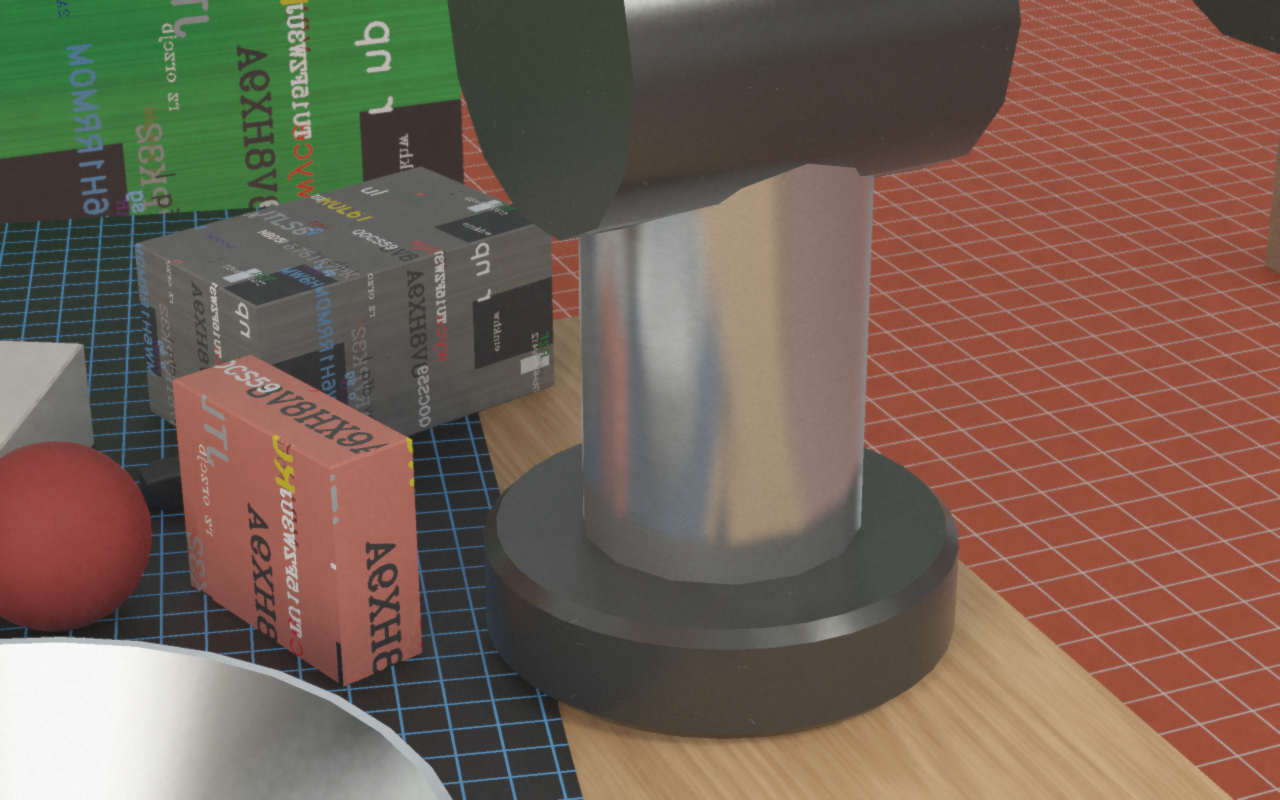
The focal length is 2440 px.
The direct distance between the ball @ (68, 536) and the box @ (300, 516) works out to 6.9 cm.
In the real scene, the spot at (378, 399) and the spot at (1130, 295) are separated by 184.9 cm, point to point.
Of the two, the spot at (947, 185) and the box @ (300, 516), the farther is the spot at (947, 185).
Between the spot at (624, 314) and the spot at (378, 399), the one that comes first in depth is the spot at (624, 314).
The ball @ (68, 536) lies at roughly 70.3 cm from the camera.
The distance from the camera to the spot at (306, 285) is 81.2 cm.
